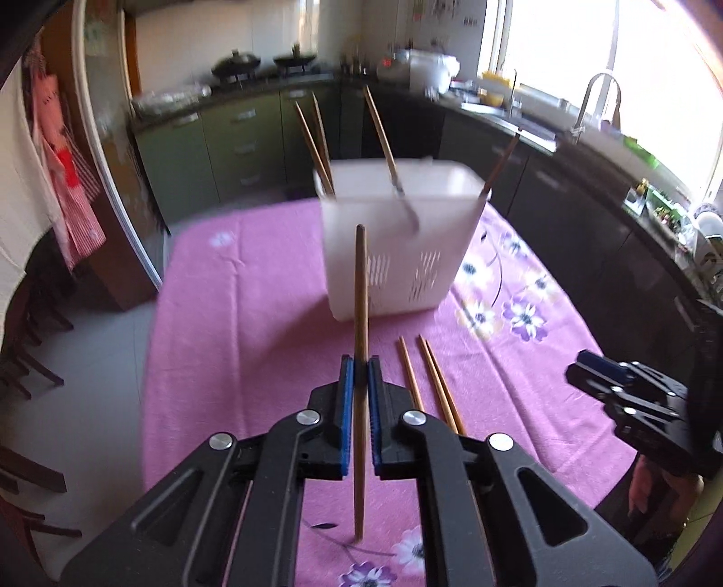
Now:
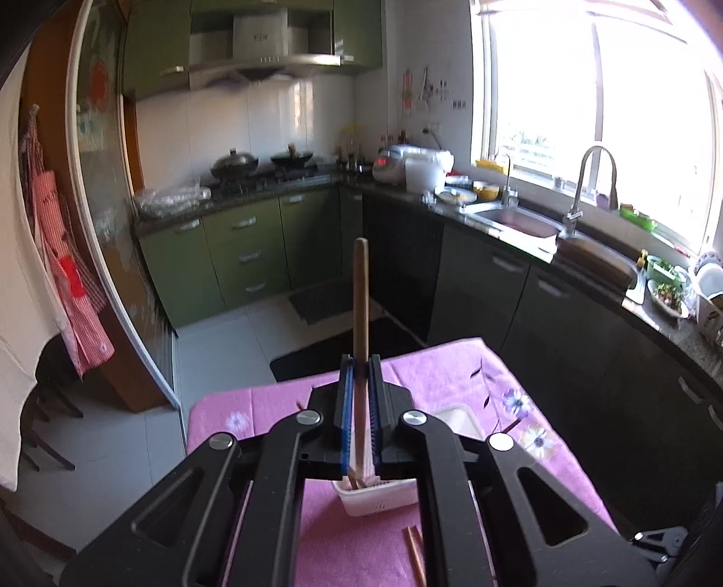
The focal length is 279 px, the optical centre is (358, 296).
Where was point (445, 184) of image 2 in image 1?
[450, 87]
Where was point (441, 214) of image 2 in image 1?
[442, 106]
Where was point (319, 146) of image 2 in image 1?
[324, 53]
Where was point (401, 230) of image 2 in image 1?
[402, 123]
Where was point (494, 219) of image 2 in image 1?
[496, 116]
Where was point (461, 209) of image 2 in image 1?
[463, 104]
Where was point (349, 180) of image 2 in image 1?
[352, 81]
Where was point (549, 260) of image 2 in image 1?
[548, 154]
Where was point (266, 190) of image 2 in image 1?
[267, 85]
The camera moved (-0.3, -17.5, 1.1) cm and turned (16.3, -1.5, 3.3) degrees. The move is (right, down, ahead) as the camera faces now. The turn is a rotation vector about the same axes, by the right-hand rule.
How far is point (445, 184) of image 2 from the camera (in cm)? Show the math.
Same point in image 1: (450, 87)
Lens distortion: too large to triangulate
Estimated depth ≈ 130.8 cm
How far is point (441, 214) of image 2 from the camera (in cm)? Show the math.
Same point in image 1: (442, 106)
Lens distortion: too large to triangulate
Estimated depth ≈ 104.4 cm
